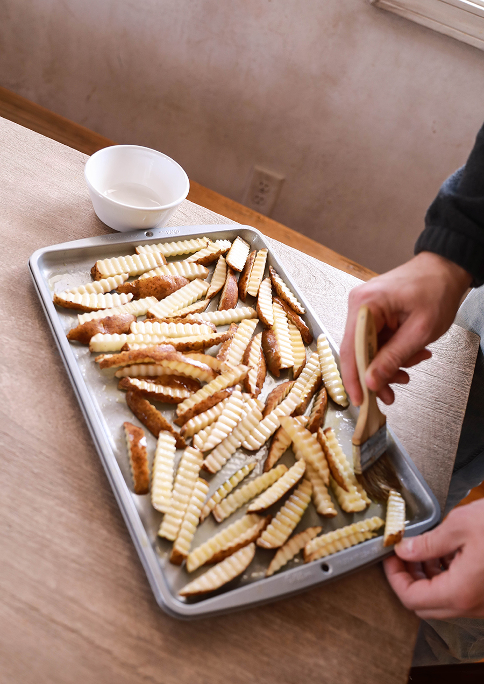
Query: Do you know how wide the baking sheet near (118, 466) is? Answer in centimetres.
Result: Probably around 24.8 cm.
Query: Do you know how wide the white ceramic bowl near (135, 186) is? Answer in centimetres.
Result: Probably around 10.3 cm.
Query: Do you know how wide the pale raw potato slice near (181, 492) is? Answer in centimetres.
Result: Probably around 1.6 cm.
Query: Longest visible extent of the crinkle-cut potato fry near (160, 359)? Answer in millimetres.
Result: 116 mm.
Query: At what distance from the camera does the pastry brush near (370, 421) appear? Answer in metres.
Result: 0.664 m or so.
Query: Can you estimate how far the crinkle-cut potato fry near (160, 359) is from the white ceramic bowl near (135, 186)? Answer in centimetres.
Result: Looks like 30.3 cm.
